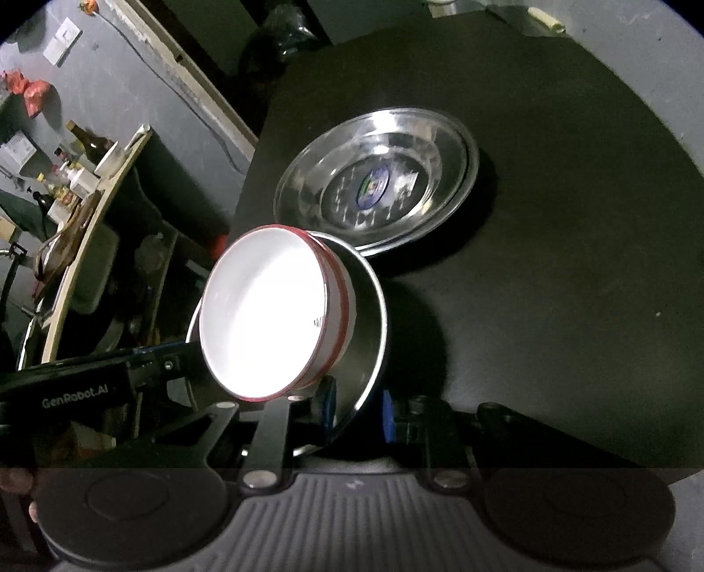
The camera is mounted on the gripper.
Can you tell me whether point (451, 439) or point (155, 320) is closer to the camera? point (451, 439)
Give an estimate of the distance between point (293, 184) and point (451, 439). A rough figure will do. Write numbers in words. two hundred fifty-six millimetres
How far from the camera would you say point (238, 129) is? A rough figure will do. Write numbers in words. nine hundred thirteen millimetres
